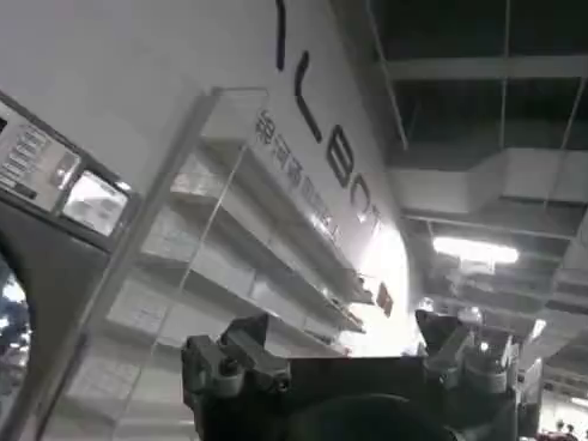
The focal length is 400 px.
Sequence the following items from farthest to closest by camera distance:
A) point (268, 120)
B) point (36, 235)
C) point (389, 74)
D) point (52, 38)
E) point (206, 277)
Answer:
point (389, 74) > point (268, 120) > point (206, 277) > point (52, 38) > point (36, 235)

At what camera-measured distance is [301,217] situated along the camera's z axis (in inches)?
108.48

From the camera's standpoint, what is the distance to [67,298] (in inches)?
29.71

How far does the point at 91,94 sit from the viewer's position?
5.525 ft

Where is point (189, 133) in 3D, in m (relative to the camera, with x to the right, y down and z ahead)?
(-0.544, -0.458, 2.161)

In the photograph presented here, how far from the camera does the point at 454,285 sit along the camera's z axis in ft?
27.614

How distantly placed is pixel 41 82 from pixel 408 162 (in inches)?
174.84

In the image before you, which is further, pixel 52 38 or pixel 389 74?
pixel 389 74

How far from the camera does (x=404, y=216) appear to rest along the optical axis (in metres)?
6.474

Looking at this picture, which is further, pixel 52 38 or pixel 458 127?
pixel 458 127

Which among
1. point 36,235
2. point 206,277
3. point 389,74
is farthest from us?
point 389,74

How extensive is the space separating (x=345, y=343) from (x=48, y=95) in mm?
4250

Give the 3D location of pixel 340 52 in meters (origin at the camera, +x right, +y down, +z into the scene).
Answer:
(0.428, -1.511, 3.565)

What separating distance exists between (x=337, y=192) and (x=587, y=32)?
265.0 cm

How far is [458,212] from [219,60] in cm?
466.6

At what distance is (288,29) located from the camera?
2797 millimetres

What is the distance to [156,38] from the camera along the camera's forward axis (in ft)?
6.207

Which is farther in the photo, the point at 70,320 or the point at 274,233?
the point at 274,233

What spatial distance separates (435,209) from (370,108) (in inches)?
90.88

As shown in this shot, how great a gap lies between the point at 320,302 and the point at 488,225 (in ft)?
12.756

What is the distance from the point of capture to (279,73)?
110.33 inches

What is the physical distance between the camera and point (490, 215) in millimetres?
6130

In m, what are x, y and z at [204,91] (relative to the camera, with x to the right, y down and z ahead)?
(-0.479, -0.695, 2.207)
